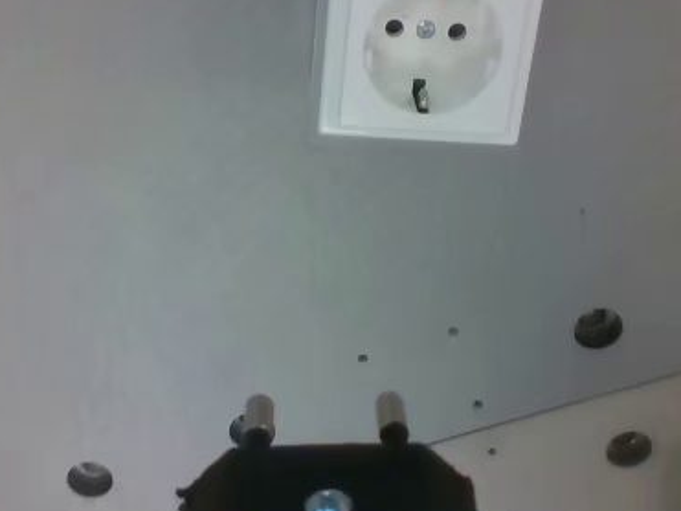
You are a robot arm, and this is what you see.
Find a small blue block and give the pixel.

This image doesn't seem to have a small blue block in it.

Let me know the depth of the white square socket located at (432, 21). [inches] Round it.

It's about 13 inches away.

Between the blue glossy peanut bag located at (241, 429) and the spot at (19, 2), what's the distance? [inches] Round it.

I can't spot any blue glossy peanut bag.

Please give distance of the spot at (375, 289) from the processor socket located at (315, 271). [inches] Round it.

I'd need a view that shows the processor socket, and this one doesn't.

